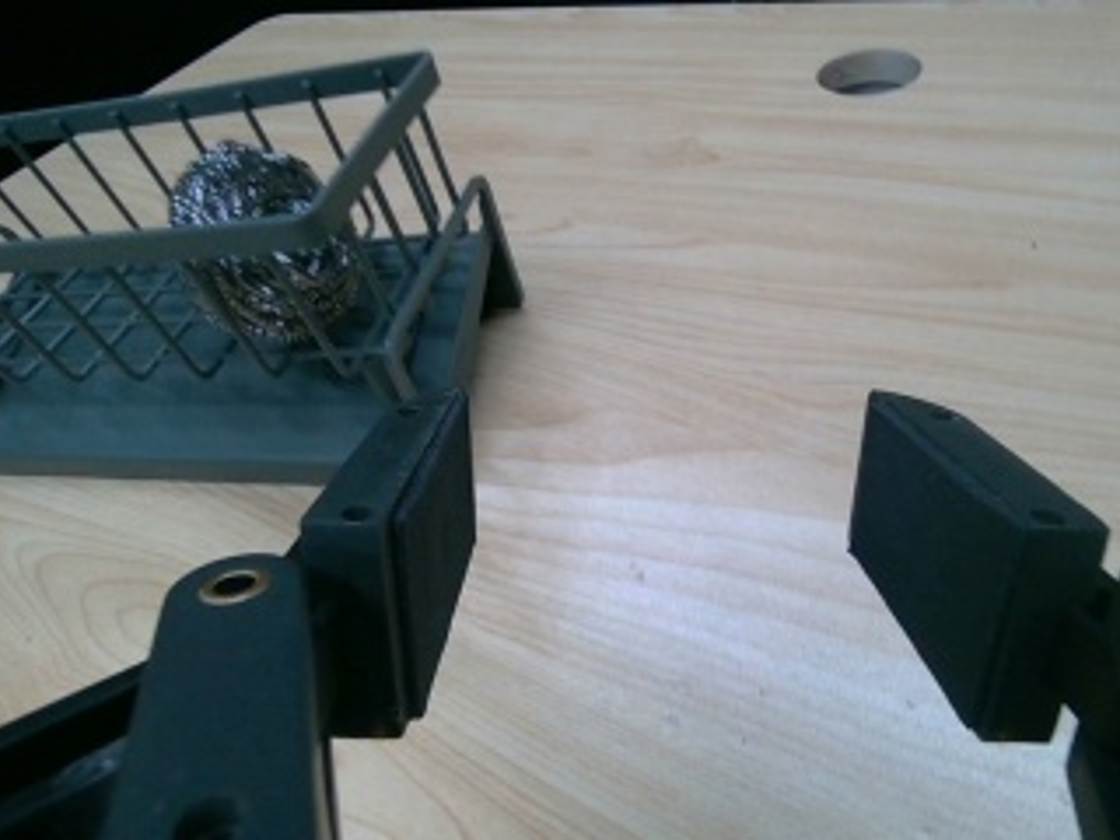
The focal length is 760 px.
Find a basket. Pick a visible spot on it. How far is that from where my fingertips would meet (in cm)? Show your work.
Where the fingertips would meet: pixel (664, 463), depth ≈ 11.2 cm
Basket: pixel (61, 365), depth ≈ 28.4 cm
Forward = object depth - fingertip depth = 28.4 - 11.2 = 17.2 cm
Right of the fingertips ≈ -21.3 cm
Down from the fingertips ≈ -2.7 cm
Distance = sqrt(forward^2 + right^2 + down^2) = sqrt(17.2^2 + (-21.3)^2 + (-2.7)^2) = 27.5 cm
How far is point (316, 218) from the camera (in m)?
0.179
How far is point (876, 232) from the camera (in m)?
0.292
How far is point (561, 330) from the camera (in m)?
0.292
